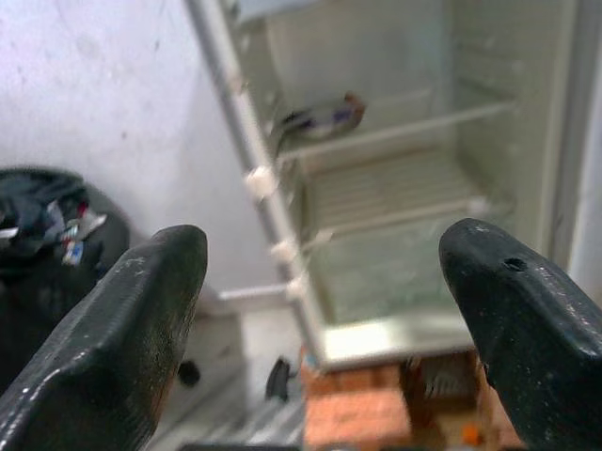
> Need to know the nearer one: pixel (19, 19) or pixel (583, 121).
pixel (583, 121)
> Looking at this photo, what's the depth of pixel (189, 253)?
9.1 cm
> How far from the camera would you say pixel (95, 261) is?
85.2 cm
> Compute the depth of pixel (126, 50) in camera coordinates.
89.5 cm
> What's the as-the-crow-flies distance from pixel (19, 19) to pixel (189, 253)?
110.4 cm
